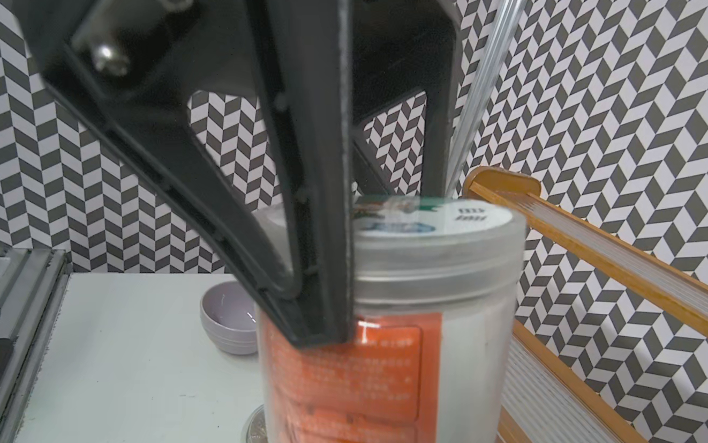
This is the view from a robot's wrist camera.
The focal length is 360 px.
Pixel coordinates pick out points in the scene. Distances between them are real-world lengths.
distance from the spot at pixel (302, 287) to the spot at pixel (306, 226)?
Roughly 1.4 centimeters in a straight line.
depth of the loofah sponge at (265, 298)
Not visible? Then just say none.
none
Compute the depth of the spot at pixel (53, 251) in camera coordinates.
Estimated at 54.4 centimeters.
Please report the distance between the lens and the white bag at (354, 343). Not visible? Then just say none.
none
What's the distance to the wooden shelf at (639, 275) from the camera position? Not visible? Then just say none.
The wooden shelf at (639, 275) sits about 26.1 centimeters away.
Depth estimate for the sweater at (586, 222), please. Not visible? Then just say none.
none
